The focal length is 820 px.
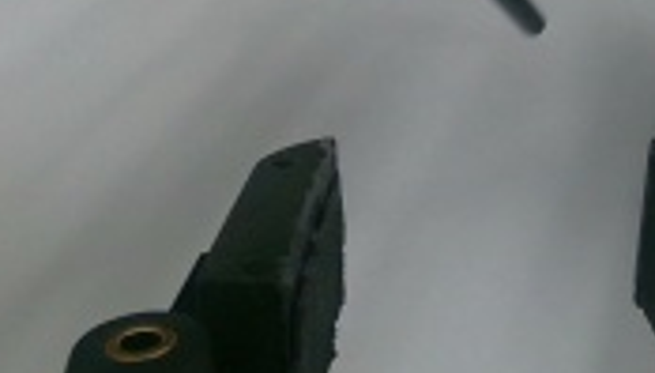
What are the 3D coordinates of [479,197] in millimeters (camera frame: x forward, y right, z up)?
(278, 53, -4)

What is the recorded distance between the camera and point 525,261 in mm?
261

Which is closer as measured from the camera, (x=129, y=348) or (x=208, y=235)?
(x=129, y=348)

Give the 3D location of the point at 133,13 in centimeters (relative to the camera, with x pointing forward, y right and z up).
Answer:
(33.0, -7.5, 6.8)

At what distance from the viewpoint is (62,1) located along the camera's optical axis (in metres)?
0.331

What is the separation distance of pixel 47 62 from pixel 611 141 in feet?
0.690

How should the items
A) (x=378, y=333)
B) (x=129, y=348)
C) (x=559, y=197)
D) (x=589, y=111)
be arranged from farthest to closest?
(x=589, y=111)
(x=559, y=197)
(x=378, y=333)
(x=129, y=348)

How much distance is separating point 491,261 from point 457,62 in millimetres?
97

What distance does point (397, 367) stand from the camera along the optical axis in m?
0.235

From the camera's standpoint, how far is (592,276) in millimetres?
259

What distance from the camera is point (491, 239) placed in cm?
26.6

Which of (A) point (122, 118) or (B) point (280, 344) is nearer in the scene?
(B) point (280, 344)

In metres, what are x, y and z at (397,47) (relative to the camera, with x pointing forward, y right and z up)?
(0.326, 0.029, 0.056)

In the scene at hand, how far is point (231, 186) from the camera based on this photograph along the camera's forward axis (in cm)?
27.5

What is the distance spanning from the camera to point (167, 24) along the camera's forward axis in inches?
12.84

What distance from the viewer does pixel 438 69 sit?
1.046 feet

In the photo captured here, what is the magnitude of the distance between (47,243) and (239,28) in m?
0.117

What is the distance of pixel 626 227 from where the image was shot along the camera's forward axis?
0.895 ft

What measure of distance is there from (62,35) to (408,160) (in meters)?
0.140

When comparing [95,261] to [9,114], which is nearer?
[95,261]

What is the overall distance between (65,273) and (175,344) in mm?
190

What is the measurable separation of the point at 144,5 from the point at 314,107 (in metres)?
0.087

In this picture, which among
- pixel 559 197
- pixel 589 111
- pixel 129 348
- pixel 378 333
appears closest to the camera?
pixel 129 348
